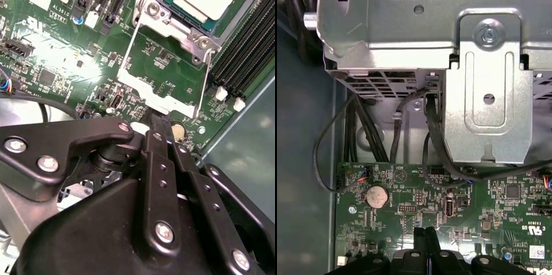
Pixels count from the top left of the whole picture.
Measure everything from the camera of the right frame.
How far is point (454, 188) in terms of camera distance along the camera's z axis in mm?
207

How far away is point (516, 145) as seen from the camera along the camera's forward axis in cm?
12.5

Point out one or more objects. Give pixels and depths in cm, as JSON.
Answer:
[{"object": "silver drive bracket", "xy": [487, 109], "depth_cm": 12.7}]

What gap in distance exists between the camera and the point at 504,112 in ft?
0.414

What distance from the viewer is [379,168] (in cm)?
21.1

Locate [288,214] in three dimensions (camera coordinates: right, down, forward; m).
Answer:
(-0.081, 0.050, 0.143)

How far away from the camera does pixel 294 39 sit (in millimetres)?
147

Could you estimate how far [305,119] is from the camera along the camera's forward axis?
0.163 m

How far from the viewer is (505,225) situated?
20.3 centimetres

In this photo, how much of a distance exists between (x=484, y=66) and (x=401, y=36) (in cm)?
5.1

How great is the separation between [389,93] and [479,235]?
0.151 metres

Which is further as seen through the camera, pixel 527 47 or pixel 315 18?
pixel 527 47

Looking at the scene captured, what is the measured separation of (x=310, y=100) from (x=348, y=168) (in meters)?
0.074

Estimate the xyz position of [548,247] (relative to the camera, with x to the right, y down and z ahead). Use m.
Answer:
(0.119, 0.098, 0.201)

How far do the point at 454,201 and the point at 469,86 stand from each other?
0.383ft

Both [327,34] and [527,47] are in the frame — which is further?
[527,47]

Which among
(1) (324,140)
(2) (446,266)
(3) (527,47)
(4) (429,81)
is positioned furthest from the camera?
(1) (324,140)

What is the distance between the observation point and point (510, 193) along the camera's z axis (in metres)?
0.204
